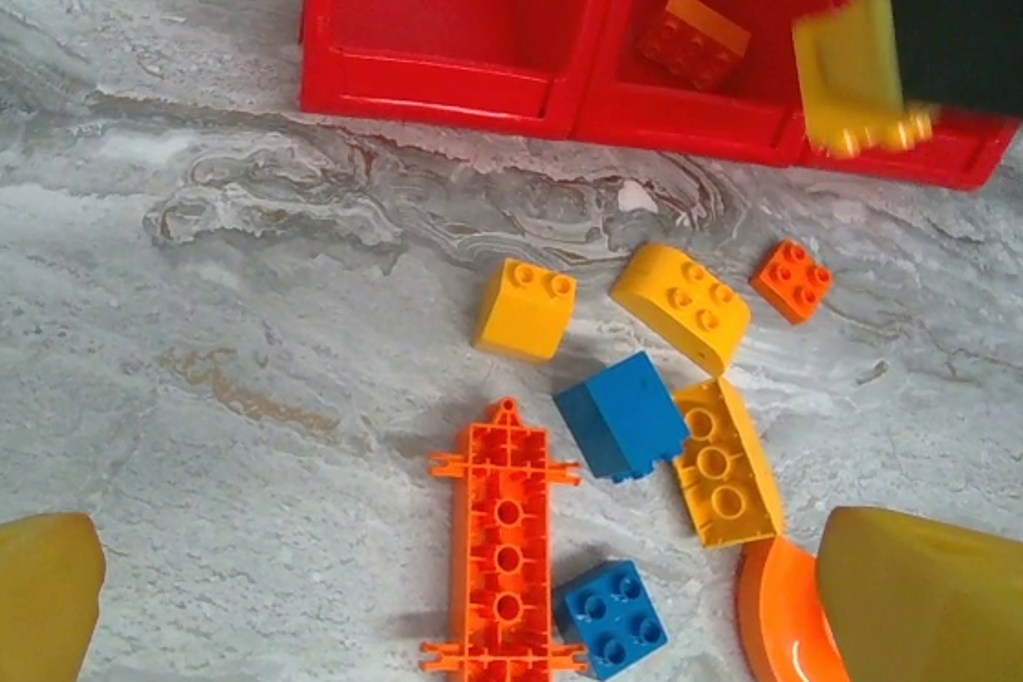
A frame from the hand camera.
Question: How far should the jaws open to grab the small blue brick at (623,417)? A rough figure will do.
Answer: 4 cm

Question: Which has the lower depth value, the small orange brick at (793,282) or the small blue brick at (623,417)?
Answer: the small blue brick

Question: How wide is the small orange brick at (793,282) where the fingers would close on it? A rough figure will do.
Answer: 3 cm

